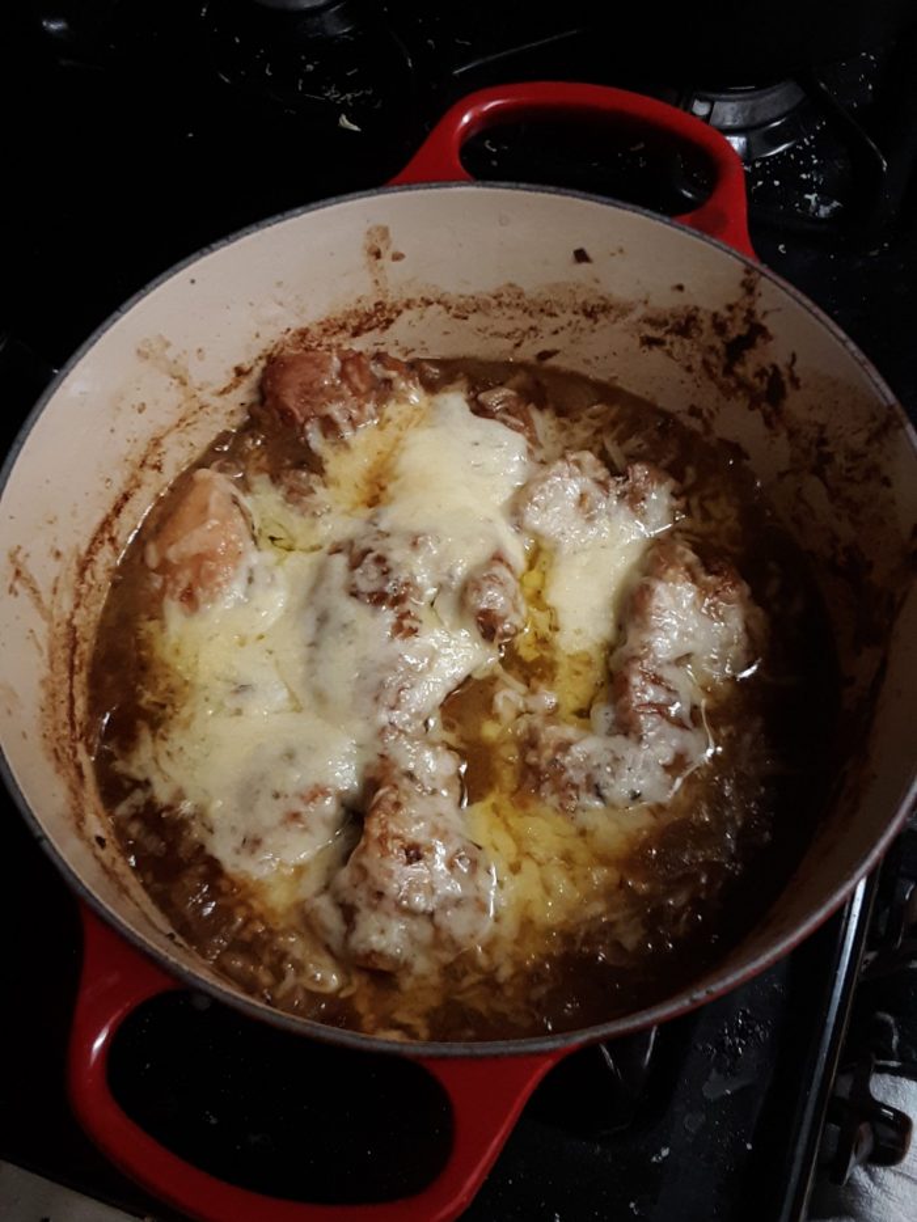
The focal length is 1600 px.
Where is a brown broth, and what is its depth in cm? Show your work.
Position in the image: (656, 874)
Opposite edges: (132, 863), (835, 690)
Size in the image = √((835 - 132)² + (863 - 690)²) = 724 px
Real size ≈ 22.6 cm
Distance from the camera = focal length × real size / size in the image = 1600 × 22.6 / 724 = 49.9 cm
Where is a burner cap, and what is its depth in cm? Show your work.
Position in the image: (755, 115)
Opposite edges: (677, 104), (815, 123)
Size in the image = √((815 - 677)² + (123 - 104)²) = 139 px
Real size ≈ 5.1 cm
Distance from the camera = focal length × real size / size in the image = 1600 × 5.1 / 139 = 58.7 cm
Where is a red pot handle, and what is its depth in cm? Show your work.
Position in the image: (588, 105)
Opposite edges: (444, 115), (743, 173)
Size in the image = √((743 - 444)² + (173 - 115)²) = 305 px
Real size ≈ 9.8 cm
Distance from the camera = focal length × real size / size in the image = 1600 × 9.8 / 305 = 51.4 cm
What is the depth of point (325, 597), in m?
0.520
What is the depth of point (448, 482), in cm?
54.0
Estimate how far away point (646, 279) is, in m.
0.542
